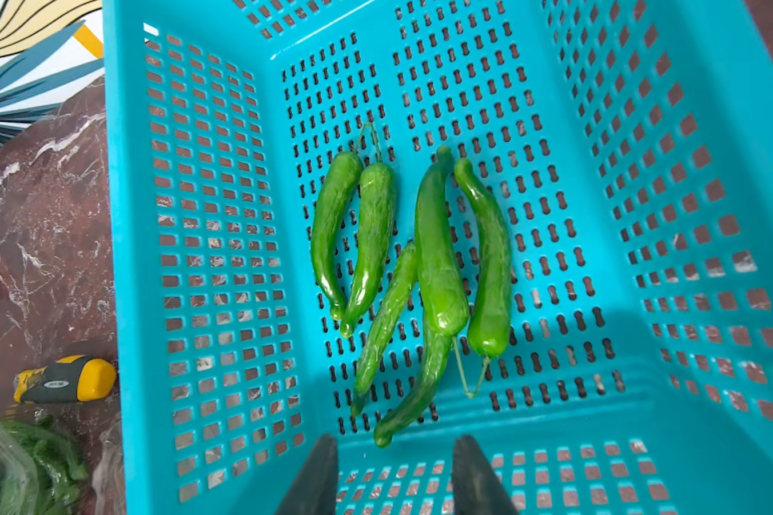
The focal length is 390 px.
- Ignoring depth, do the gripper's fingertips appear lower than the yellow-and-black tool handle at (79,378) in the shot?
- yes
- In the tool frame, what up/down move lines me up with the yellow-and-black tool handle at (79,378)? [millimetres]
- down: 156 millimetres
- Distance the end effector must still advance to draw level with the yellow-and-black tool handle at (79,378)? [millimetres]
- 174 millimetres
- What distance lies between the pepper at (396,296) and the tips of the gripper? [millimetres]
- 126 millimetres
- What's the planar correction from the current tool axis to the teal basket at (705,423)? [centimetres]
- right: 12 centimetres, down: 4 centimetres
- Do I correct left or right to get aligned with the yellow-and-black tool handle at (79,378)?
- left
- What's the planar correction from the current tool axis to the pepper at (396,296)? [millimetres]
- right: 1 millimetre, down: 39 millimetres
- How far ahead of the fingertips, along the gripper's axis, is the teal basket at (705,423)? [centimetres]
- 4 centimetres
